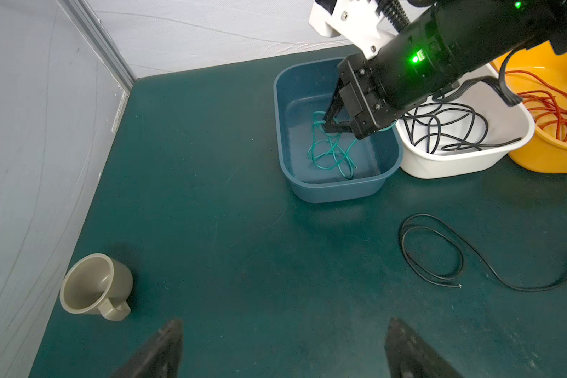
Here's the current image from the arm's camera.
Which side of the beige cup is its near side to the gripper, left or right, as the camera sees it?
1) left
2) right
2

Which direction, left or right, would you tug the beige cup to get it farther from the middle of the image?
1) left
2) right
1

